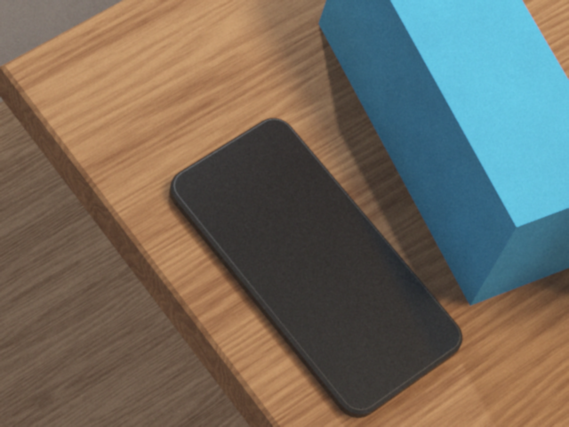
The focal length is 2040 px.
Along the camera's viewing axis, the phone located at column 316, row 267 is 38.4 in out.
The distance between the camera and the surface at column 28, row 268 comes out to 71.2 in.
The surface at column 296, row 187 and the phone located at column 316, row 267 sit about 1.7 in from each other.
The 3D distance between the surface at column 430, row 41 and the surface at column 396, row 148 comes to 3.0 in.
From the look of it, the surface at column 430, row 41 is 37.4 in from the camera.
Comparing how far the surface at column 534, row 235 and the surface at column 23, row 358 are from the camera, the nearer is the surface at column 534, row 235.
